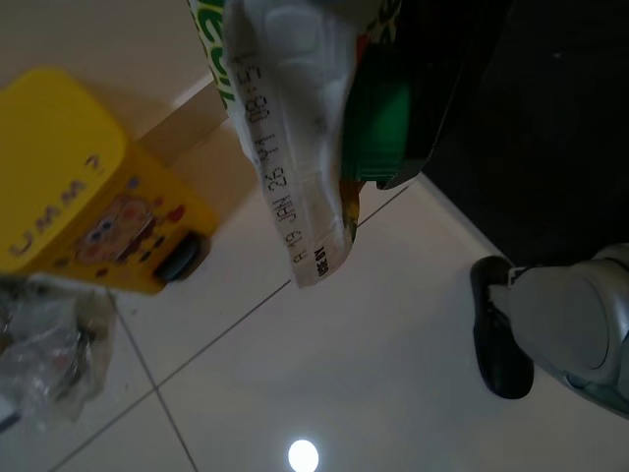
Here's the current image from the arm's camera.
Ranking the spot at pixel x=471, y=318 and the yellow box @ x=89, y=197 by depth, the farther comes out as the spot at pixel x=471, y=318.
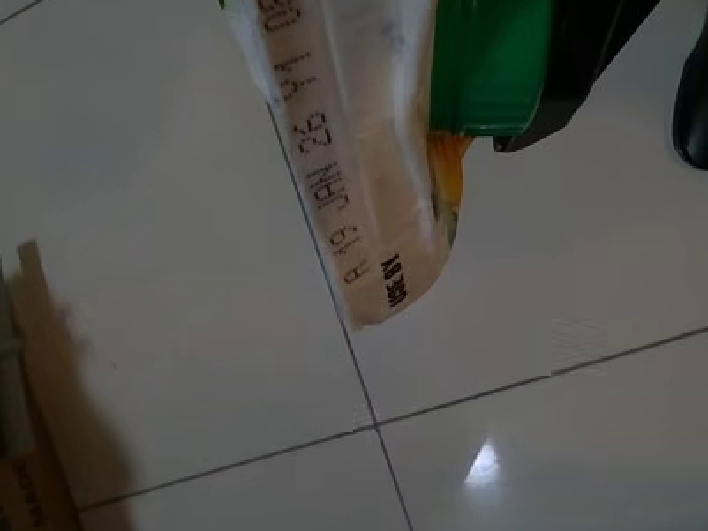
Ranking the packet @ x=346, y=39 and the spot at pixel x=37, y=371 by depth, the farther comes out as the spot at pixel x=37, y=371.
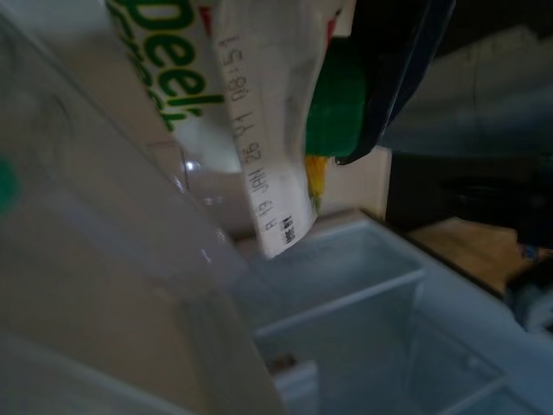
Ranking the spot at pixel x=238, y=138 and the spot at pixel x=405, y=241 by depth, the farther comes out as the spot at pixel x=405, y=241.
